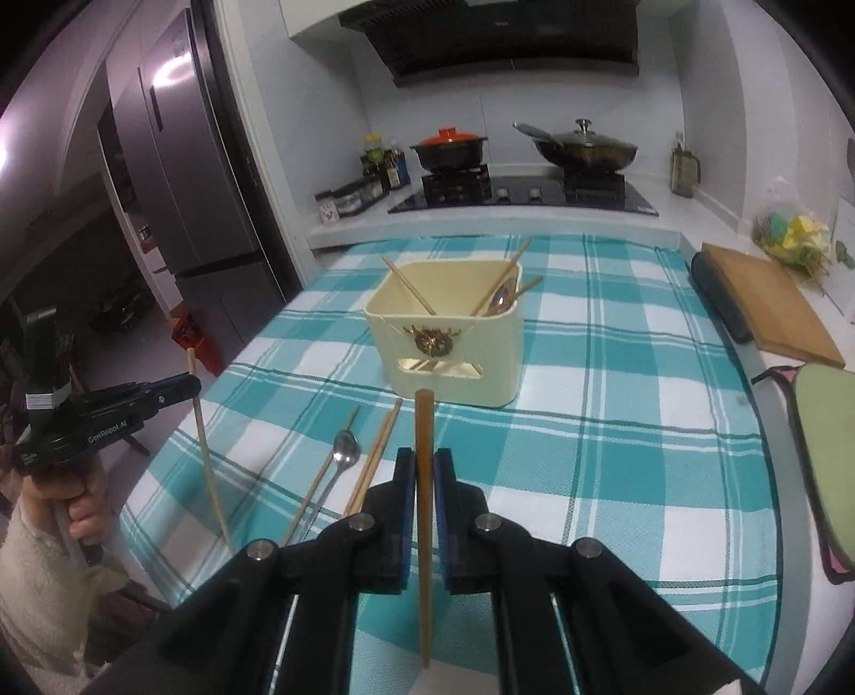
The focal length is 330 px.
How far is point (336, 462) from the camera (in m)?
0.343
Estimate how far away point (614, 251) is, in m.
0.580
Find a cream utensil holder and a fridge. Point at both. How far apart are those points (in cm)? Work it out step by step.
Cream utensil holder: at (452, 353), depth ≈ 32.6 cm
Fridge: at (185, 146), depth ≈ 70.7 cm
Offset across the image ≈ 113.5 cm
Depth offset = 70.7 − 32.6 = 38.1 cm
Straight-line distance = √(offset across the image² + depth offset²) = √(113.5² + 38.1²) = 119.7 cm
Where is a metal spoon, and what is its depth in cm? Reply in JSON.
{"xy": [346, 447], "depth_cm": 34.2}
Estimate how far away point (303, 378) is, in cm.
47.7
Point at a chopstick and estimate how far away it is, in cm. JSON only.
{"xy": [325, 466], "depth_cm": 34.9}
